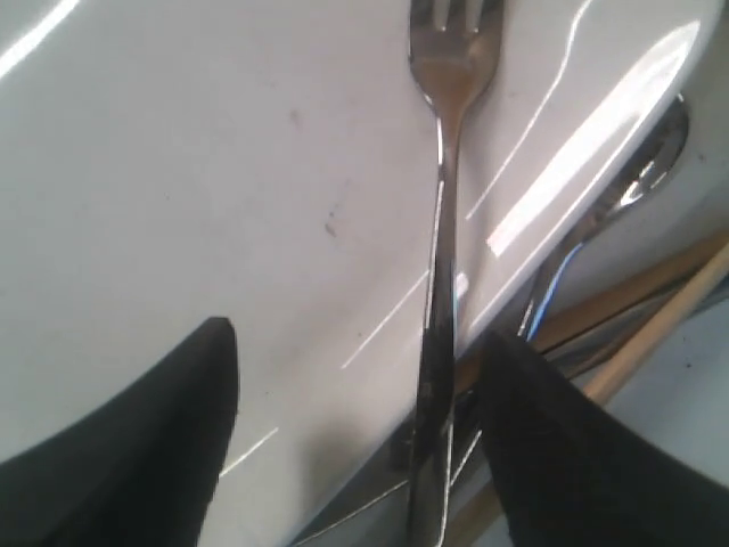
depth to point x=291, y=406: 144 millimetres.
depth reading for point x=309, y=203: 143 millimetres.
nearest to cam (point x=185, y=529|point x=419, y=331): Point x=185, y=529.
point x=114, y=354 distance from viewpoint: 143 millimetres.
